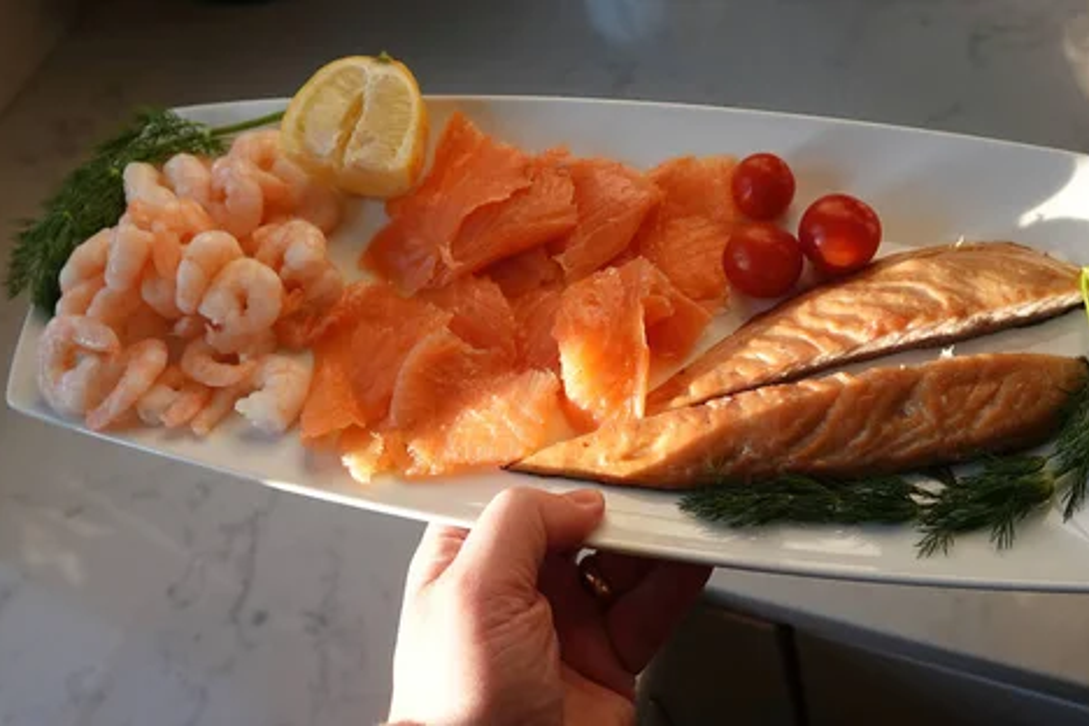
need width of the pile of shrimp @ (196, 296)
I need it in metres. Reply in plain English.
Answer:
Somewhere near 0.092 meters.
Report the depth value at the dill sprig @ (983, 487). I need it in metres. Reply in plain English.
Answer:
The depth is 0.602 meters.
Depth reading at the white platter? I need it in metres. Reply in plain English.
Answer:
Approximately 0.692 meters.
